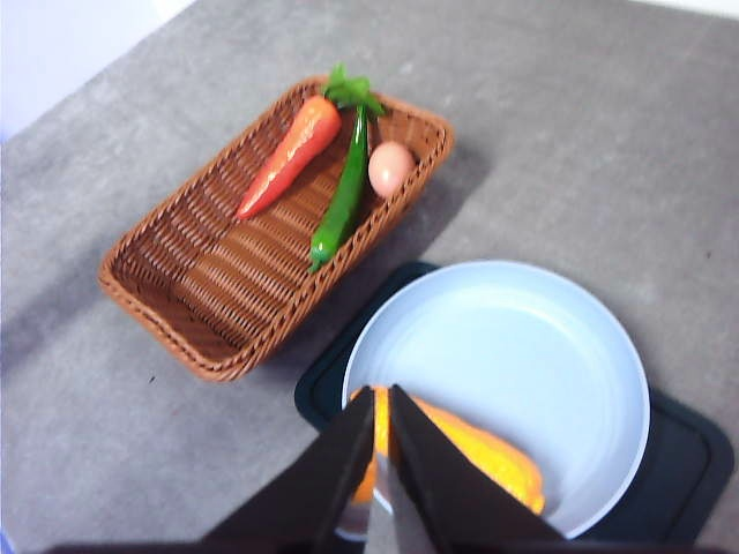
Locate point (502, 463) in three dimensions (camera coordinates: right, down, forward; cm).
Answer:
(7.3, 11.1, 30.8)

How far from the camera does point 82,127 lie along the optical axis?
27.51 inches

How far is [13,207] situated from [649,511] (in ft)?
2.359

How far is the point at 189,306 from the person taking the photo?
0.473 m

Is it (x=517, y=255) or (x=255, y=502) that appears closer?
(x=255, y=502)

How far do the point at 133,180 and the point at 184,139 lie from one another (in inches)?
3.08

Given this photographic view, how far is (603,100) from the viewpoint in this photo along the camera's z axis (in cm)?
52.2

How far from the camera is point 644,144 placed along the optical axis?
47.9cm

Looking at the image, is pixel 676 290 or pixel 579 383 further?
pixel 676 290

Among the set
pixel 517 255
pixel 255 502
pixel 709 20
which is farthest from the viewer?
pixel 709 20

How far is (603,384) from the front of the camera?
1.163 feet

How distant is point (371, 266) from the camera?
1.534ft

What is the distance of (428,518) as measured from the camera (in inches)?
2.77

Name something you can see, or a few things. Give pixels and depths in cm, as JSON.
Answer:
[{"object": "tan egg", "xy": [392, 170], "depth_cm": 46.2}, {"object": "long green pepper", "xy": [343, 196], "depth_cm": 46.6}, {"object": "red-orange carrot", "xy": [290, 156], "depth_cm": 49.9}, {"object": "corn", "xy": [485, 456], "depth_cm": 31.2}, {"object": "plate", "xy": [520, 347], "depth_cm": 38.9}, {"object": "basket", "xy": [221, 278], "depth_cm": 48.6}]

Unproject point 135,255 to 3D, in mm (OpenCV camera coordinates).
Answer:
(-218, -18, 469)

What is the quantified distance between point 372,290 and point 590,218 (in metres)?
0.197

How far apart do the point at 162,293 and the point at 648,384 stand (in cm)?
40.3

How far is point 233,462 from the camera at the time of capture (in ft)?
1.286
